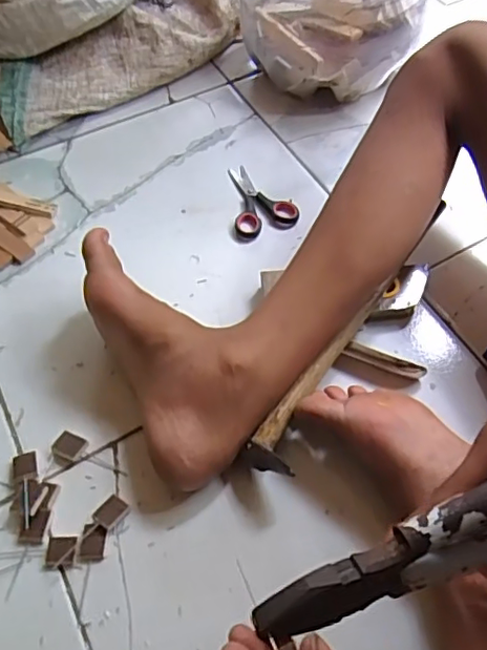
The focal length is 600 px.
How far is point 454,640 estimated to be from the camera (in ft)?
1.343

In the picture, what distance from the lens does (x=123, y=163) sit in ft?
2.374

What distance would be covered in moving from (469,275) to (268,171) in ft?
0.873

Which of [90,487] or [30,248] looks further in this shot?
[30,248]

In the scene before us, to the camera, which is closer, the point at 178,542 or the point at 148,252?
the point at 178,542

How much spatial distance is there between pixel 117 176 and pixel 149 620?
0.468 m

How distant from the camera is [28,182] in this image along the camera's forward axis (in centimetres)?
71.2

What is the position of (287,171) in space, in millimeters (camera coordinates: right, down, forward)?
(53, -187, 705)

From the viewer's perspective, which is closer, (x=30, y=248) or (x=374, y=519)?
(x=374, y=519)

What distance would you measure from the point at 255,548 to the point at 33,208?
1.421 feet

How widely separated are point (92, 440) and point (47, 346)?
11.3cm

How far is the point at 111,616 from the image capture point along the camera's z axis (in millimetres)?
478

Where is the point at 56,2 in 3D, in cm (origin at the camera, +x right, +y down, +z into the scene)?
(-22.7, -39.2, 71.2)

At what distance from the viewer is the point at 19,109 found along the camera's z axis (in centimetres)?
74.7

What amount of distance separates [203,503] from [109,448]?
0.317 feet

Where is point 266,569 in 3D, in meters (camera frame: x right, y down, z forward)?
(0.020, 0.188, 0.490)

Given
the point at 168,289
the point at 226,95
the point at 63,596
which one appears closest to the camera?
the point at 63,596

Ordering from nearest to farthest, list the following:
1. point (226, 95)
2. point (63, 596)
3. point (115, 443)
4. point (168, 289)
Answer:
point (63, 596) < point (115, 443) < point (168, 289) < point (226, 95)

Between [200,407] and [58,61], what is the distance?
56.2 cm

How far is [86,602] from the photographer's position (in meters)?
0.484

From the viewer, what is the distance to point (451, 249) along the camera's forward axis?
0.634 metres

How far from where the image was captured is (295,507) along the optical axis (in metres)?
0.509

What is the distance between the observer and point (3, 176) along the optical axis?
0.715m
